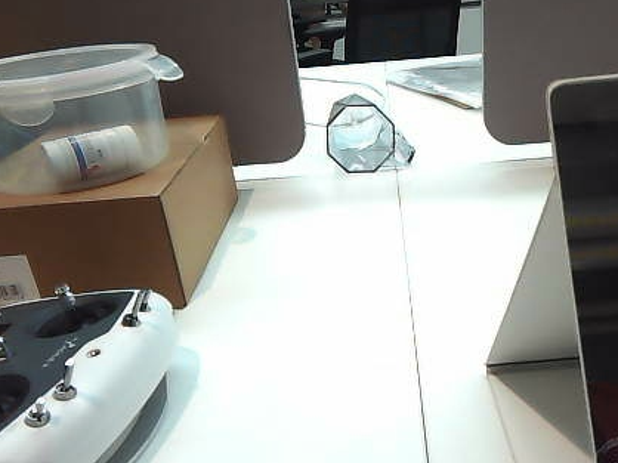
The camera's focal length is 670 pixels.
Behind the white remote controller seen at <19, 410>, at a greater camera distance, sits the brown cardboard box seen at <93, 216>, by 18 cm.
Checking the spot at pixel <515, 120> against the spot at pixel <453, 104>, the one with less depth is the spot at pixel <515, 120>.
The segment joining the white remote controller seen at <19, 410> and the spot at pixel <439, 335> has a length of 25 cm.
